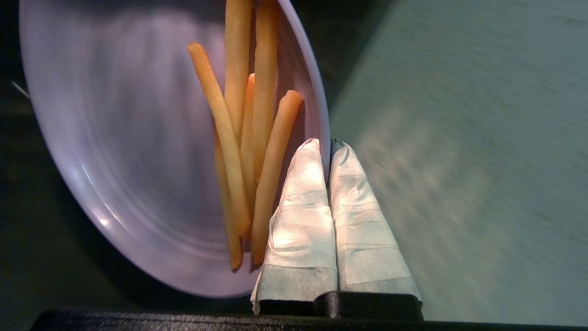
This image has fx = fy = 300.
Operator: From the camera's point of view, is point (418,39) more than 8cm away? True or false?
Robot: True
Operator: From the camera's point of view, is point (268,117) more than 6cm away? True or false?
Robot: True
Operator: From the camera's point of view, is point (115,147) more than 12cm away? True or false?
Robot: True
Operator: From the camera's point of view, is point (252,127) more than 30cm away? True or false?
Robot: False
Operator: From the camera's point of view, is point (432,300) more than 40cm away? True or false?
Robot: False
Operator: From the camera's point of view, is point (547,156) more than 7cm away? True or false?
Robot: True
